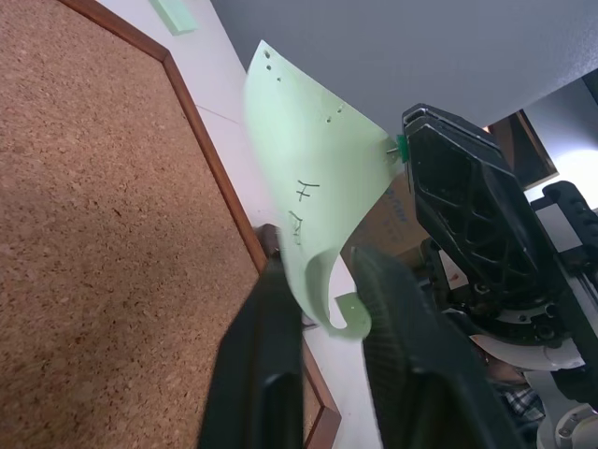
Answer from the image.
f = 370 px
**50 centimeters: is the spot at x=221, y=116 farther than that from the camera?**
No

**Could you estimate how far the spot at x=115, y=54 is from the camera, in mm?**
It's about 210 millimeters away.

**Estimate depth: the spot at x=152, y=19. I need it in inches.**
It's roughly 12.8 inches from the lens.

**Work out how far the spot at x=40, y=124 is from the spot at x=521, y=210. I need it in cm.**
Straight line: 16.8 centimeters.

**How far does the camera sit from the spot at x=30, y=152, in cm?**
Estimated at 12.7 centimeters.

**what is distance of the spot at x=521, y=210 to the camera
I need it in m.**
Estimated at 0.105 meters.

